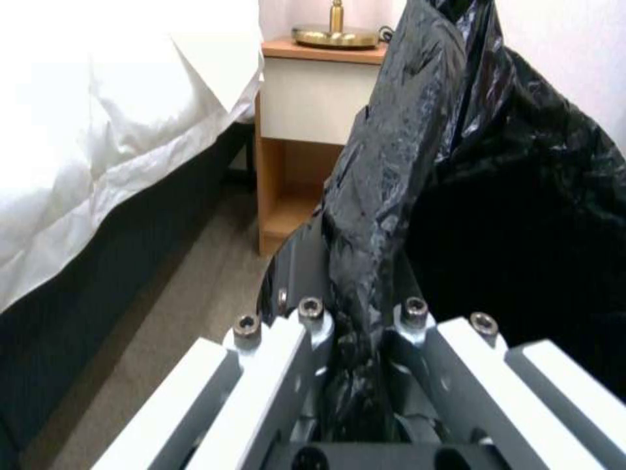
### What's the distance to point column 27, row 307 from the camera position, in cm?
~31.1cm

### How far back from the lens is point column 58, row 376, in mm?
~362mm

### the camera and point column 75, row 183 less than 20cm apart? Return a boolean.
false

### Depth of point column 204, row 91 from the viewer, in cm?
~50.3cm

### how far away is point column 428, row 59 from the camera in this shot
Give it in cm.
~10.9cm

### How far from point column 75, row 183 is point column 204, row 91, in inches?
~9.8in

